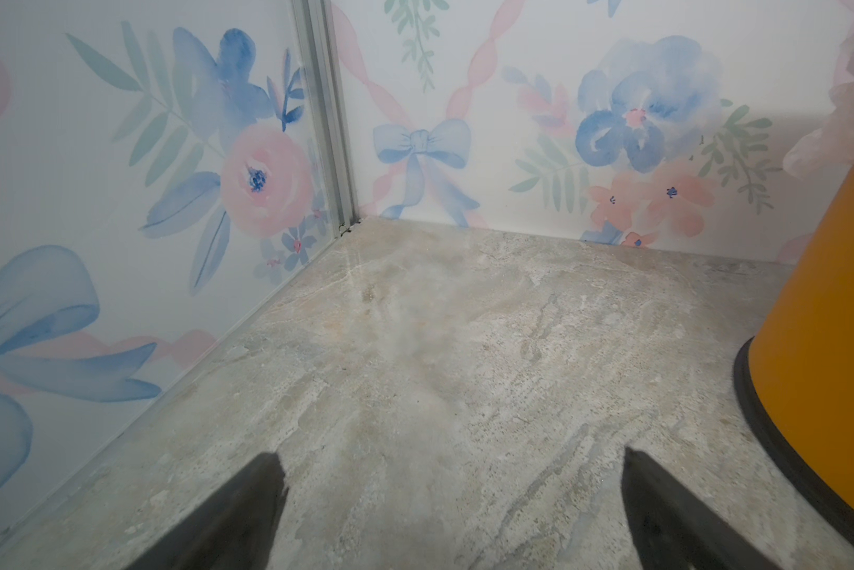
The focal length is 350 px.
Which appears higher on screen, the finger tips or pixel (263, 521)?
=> the finger tips
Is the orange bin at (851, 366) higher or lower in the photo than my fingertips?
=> higher
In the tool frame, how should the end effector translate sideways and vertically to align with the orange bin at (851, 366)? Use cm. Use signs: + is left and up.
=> [-20, -4]
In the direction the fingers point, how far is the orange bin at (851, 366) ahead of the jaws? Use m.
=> 0.08
